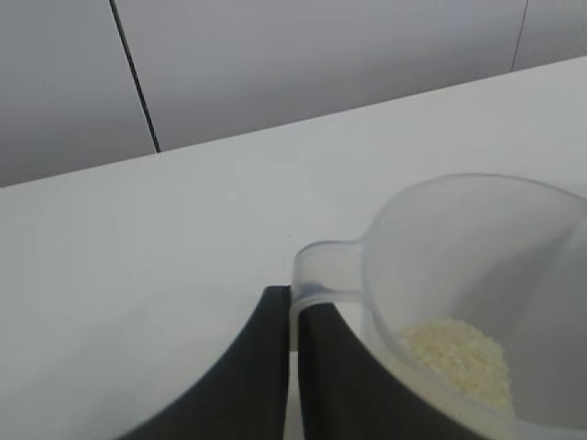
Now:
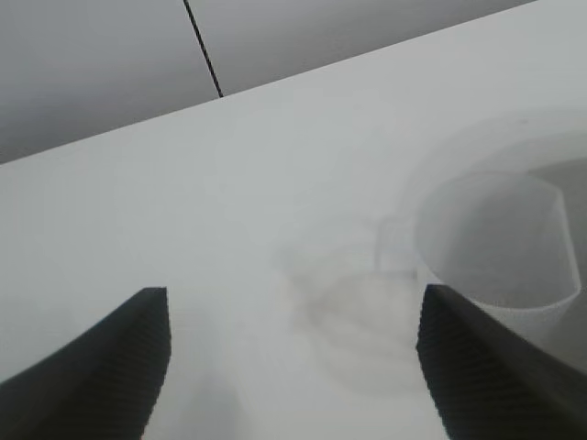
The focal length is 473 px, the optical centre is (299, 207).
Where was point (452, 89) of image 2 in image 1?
[434, 167]
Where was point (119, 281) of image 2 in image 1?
[4, 386]
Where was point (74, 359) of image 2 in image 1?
on the gripper
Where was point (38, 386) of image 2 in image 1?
on the gripper
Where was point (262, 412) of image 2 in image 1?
out of view
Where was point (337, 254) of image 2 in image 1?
hidden
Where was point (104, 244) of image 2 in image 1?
out of view
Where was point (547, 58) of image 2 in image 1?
[530, 143]
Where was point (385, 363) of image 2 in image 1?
out of view
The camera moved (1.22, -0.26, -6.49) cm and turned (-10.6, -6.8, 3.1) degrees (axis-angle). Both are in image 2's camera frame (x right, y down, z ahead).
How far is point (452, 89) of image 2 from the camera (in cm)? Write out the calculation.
Match in image 1: (434, 167)
Lens distortion: small
Without the rotation = (434, 167) rotated by (10.6, 6.8, -3.1) degrees = (498, 63)
Parallax in x = 498 - 452 = 46 px
Pixels from centre = 498 - 299 = 199 px
Depth = (focal length * move right - pixels from centre * move ahead) / parallax = (473 * 1.22 - 199 * (-6.49)) / 46 = (577.06 - (-1291.51)) / 46 = 1868.57 / 46 = 40.6 cm
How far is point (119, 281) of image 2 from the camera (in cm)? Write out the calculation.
Match in image 1: (4, 386)
Lens distortion: small
Without the rotation = (4, 386) rotated by (10.6, 6.8, -3.1) degrees = (96, 296)
Parallax in x = 96 - 119 = -23 px
Pixels from centre = 96 - 299 = -203 px
Depth = (focal length * move right - pixels from centre * move ahead) / parallax = (473 * 1.22 - (-203) * (-6.49)) / (-23) = (577.06 - 1317.47) / (-23) = -740.41 / (-23) = 32.2 cm
